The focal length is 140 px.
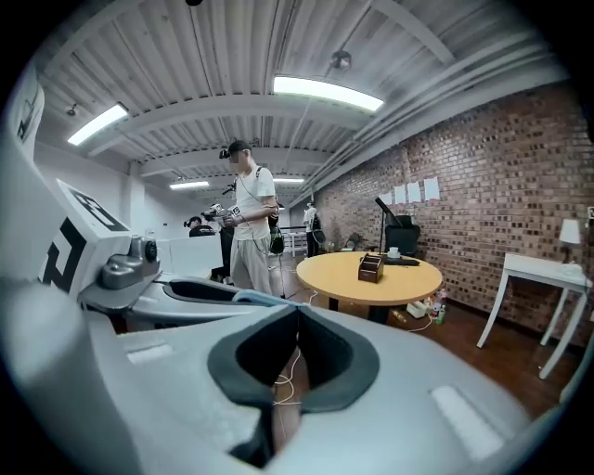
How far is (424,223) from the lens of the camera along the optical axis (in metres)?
1.598

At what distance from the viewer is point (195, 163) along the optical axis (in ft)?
8.792

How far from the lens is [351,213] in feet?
11.083

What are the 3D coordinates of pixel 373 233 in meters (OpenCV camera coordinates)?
(1.546, -0.064, 2.676)

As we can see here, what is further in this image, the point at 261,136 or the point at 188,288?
the point at 261,136

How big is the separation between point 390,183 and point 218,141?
3616mm

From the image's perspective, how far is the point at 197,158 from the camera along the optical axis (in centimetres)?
266.4

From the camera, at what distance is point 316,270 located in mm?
919

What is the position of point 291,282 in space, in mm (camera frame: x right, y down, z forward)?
(-125, 892, 2622)

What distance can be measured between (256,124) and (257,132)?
24.6 centimetres

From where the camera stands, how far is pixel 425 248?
5.248 ft

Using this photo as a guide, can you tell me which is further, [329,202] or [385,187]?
[329,202]

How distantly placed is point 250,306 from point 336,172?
4338mm

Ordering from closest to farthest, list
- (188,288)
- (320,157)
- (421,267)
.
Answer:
(188,288)
(421,267)
(320,157)

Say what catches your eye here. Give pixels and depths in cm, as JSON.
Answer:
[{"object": "box", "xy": [372, 268], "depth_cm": 69.3}]

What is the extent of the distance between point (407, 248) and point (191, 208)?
6091mm

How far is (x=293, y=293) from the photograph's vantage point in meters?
2.173

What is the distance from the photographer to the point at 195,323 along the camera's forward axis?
0.065 meters
